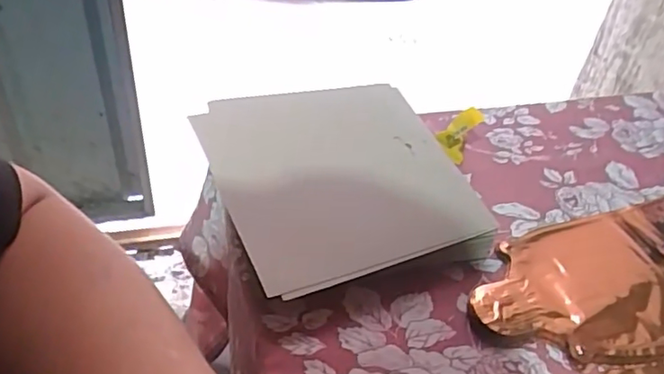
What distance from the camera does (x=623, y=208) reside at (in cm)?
47.4

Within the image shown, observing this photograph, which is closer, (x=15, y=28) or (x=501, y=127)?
(x=501, y=127)

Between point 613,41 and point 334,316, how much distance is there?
1109 millimetres

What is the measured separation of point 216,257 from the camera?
1.832 feet

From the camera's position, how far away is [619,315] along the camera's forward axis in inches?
15.31

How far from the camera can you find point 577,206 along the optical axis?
47.4 cm

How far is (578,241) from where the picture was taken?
17.22 inches

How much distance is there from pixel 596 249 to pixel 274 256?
240 mm

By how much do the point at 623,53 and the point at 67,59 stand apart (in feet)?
3.82

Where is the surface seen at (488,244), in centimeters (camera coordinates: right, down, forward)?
(11.2, 4.1, 41.9)

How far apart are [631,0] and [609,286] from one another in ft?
3.14

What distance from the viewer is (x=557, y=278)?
1.334 feet

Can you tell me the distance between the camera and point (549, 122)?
0.56 metres

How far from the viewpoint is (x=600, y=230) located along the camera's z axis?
0.45 m

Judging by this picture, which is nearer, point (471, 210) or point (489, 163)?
point (471, 210)

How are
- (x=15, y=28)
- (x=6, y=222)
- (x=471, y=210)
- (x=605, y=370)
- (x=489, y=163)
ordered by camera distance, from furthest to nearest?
(x=15, y=28) > (x=489, y=163) > (x=471, y=210) > (x=605, y=370) > (x=6, y=222)

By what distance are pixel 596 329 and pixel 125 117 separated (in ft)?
3.82

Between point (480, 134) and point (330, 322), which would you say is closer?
point (330, 322)

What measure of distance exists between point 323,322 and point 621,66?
110.3 centimetres

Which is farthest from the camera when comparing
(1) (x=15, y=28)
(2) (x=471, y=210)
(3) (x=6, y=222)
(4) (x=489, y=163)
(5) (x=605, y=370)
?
(1) (x=15, y=28)

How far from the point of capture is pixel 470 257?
16.31 inches

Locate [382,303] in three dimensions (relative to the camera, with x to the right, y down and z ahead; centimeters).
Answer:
(3.4, 7.7, 39.0)

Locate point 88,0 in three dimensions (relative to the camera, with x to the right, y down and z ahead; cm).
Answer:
(-46.7, -35.8, 112.5)
